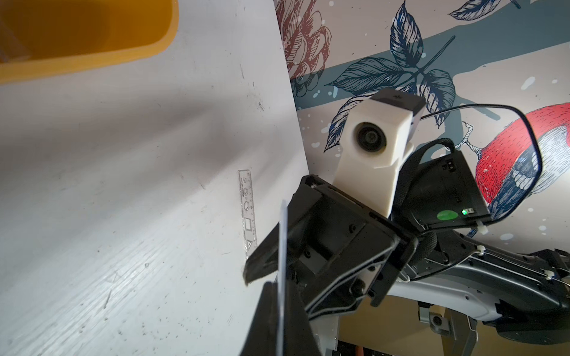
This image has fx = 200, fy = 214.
Which one is closer to the lens, the point at (306, 119) or the point at (417, 19), in this image? Answer in a sentence.

Comparing the point at (306, 119) and the point at (417, 19), the smaller distance from the camera belongs to the point at (417, 19).

Which one is closer to the lens, the point at (370, 89) or the point at (182, 125), in this image? Answer in a sentence.

Comparing the point at (370, 89) and the point at (182, 125), the smaller distance from the camera belongs to the point at (182, 125).

Which one is closer to the lens, the point at (310, 110) or the point at (431, 274), in this image? Answer in a sentence.

Comparing the point at (310, 110) and the point at (431, 274), the smaller distance from the camera belongs to the point at (431, 274).

